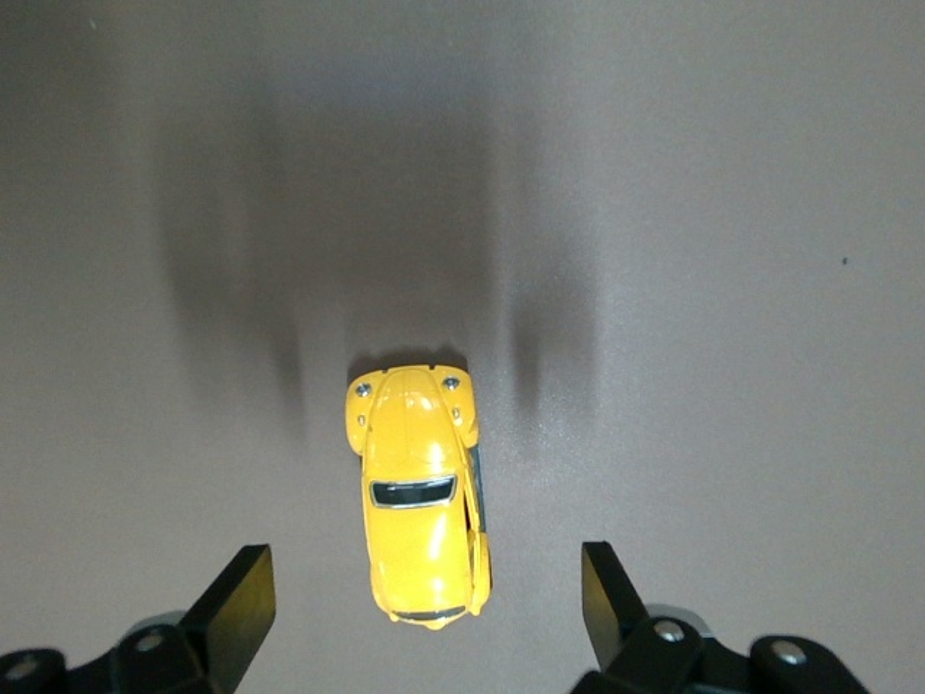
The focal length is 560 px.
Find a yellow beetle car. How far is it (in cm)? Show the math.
Position in the image: (412, 422)
Opposite edges: (403, 366), (439, 628)
Size in pixels = √((439 − 403)² + (628 − 366)²) = 264 px
True size ≈ 9.2 cm
Distance from the camera = focal length × true size ÷ size in pixels = 560 × 9.2 ÷ 264 = 19.5 cm
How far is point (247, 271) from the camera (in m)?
0.204
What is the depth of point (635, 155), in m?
0.194
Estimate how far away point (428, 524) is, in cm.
17.8
